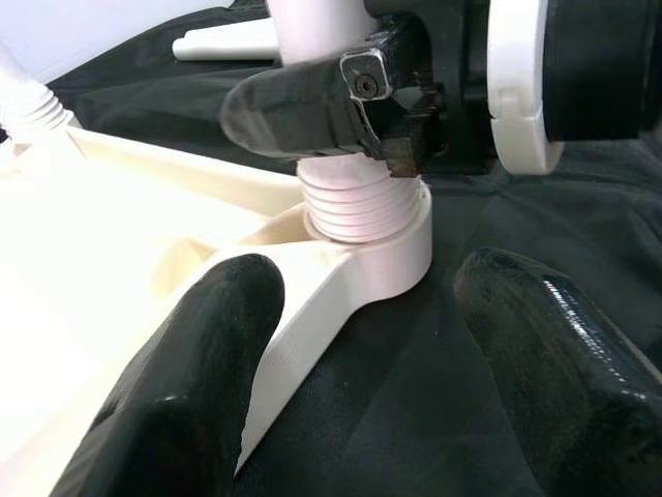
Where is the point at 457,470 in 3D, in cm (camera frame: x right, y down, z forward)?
(3.5, 6.4, 12.1)

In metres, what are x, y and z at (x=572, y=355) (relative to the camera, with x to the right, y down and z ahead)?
(0.035, 0.016, 0.062)

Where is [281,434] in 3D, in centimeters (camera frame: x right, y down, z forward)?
(-1.8, 6.4, 14.3)

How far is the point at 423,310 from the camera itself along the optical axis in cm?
16.8

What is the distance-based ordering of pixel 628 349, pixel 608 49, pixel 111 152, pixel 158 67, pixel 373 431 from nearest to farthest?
pixel 628 349 < pixel 608 49 < pixel 373 431 < pixel 111 152 < pixel 158 67

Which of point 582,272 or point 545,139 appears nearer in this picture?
point 545,139

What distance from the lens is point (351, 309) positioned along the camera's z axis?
0.171m

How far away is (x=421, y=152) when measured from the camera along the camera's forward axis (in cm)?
11.5

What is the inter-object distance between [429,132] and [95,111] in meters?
0.358

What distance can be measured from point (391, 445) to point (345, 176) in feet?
0.287

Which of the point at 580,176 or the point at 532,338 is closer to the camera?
the point at 532,338

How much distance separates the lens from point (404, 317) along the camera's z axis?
16.8 cm

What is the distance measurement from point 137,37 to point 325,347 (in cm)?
48.2

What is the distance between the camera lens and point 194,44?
1.426 feet

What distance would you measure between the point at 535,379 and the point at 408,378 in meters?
0.083

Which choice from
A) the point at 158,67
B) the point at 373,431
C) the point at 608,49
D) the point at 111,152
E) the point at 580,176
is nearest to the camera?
the point at 608,49

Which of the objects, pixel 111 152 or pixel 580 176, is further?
pixel 111 152

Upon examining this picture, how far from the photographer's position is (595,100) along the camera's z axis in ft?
0.310

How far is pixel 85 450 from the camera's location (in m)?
0.058

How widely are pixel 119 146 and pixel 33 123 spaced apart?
67 mm

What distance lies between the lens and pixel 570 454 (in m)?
0.062

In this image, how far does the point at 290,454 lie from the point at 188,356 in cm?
9.2

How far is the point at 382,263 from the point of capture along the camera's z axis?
165mm
